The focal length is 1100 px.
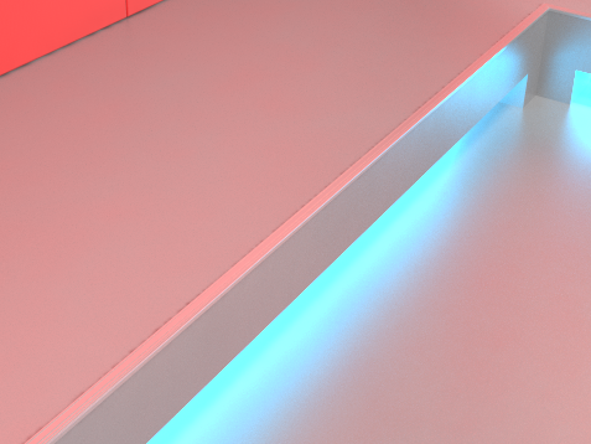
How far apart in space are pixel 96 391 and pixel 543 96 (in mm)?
1810

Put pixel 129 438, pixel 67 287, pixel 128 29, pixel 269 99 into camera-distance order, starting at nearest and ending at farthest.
pixel 129 438
pixel 67 287
pixel 269 99
pixel 128 29

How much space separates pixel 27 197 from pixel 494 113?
136 centimetres

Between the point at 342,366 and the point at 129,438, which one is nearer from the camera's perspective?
the point at 129,438

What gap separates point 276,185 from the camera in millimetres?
1982

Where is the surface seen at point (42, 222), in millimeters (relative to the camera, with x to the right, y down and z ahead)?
(-409, 1, 1855)

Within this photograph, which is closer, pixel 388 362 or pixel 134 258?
pixel 134 258

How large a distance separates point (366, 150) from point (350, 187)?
0.41 feet

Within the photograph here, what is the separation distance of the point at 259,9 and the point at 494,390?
1237mm

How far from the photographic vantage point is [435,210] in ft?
7.91

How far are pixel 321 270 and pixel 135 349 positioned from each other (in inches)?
20.5

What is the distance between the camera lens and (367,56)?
8.19 ft

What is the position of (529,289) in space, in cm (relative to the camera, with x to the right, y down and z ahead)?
(47, 14, 216)

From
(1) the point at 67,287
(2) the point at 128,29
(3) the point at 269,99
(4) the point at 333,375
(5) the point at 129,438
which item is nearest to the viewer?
(5) the point at 129,438

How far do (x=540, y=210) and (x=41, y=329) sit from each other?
1.23m

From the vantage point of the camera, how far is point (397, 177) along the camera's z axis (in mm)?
2208

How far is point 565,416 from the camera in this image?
6.03 feet

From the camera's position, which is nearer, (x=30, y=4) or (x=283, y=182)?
(x=283, y=182)

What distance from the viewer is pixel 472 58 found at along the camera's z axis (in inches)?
98.8

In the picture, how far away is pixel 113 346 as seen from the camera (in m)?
1.58

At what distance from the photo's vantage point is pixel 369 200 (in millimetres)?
2114

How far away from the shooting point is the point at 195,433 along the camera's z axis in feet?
5.89

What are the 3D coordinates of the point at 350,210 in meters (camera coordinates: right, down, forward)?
(0.10, -0.02, 2.04)
